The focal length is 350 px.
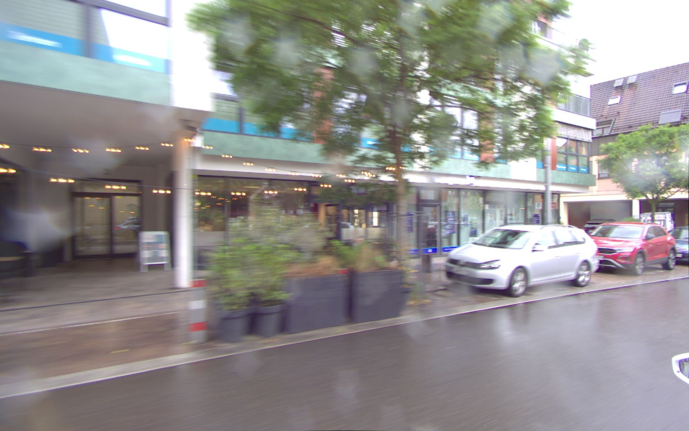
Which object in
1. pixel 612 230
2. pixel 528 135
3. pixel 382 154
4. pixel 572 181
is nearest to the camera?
pixel 528 135

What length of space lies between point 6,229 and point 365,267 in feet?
29.2

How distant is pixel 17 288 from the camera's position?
22.8 ft

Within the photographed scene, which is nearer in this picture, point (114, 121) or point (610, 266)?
point (114, 121)

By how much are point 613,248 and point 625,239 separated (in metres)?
0.79

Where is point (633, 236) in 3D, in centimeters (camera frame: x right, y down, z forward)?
(888, 53, 1097)

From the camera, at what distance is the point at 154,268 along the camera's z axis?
9688mm

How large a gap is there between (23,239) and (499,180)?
689 inches

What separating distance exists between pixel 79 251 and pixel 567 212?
39.8 meters

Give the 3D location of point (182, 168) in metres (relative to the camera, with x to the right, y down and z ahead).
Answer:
(-3.51, -1.00, 7.52)

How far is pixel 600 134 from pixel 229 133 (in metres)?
32.6

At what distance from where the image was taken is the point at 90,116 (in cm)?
661

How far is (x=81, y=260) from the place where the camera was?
11474 mm

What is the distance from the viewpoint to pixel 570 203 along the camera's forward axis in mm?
35919

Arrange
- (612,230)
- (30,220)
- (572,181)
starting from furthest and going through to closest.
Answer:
(572,181)
(612,230)
(30,220)

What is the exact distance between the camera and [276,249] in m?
5.41

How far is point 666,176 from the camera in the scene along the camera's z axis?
16.3 meters

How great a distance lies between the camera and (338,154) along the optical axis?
585 centimetres

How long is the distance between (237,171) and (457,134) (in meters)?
6.35

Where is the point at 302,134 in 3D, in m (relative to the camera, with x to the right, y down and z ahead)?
(-0.77, -1.38, 6.11)

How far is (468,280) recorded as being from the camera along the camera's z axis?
7.69 metres

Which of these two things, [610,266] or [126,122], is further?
[610,266]

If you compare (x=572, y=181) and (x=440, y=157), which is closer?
(x=440, y=157)
